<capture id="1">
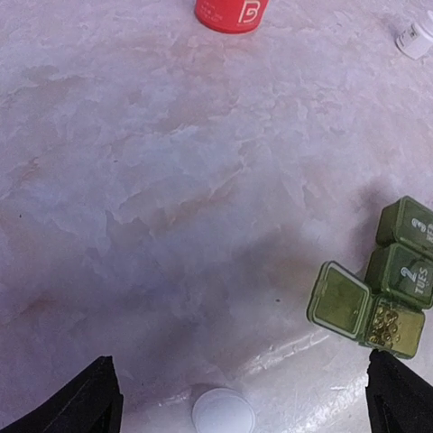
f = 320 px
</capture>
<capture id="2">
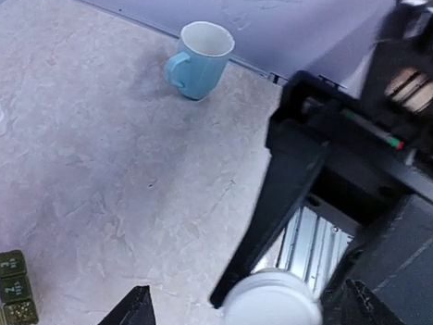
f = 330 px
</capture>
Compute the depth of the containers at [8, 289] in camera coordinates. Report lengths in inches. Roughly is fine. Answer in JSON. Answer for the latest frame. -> {"value_in": 11}
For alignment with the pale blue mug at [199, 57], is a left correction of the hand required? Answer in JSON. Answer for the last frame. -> {"value": true}
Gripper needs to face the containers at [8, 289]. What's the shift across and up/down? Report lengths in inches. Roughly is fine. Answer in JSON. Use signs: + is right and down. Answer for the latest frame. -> {"right_in": -10, "down_in": 7}
